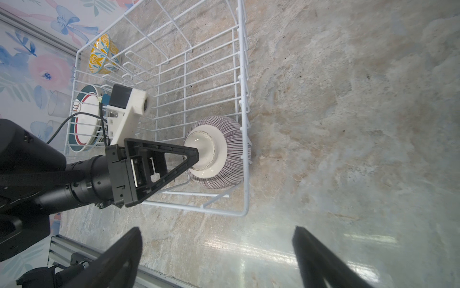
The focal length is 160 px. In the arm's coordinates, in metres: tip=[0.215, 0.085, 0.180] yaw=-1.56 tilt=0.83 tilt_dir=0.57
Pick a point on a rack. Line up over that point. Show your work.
Rack: at (194, 83)
Spot straight below the gripper: (272, 201)
Offset right in the image ≈ -0.146 m
Offset up in the image ≈ 0.222 m
Image right, in the arm's axes = (cos(yaw), sin(yaw)) = (cos(-1.56), sin(-1.56)) = (0.011, -1.000)
Image up, in the arm's axes = (-sin(yaw), cos(yaw)) = (1.000, 0.011)
Move = offset right · image right + offset up · image up = -0.146 · (0.011, -1.000) + 0.222 · (1.000, 0.011) = (0.220, 0.148) m
Goal = tip + move = (0.215, 0.085) + (0.220, 0.148) = (0.435, 0.233) m
Length of the move = √(0.220² + 0.148²) = 0.265 m
Lined up to begin with (within 0.02 m)? 0.265 ≥ 0.02, so no
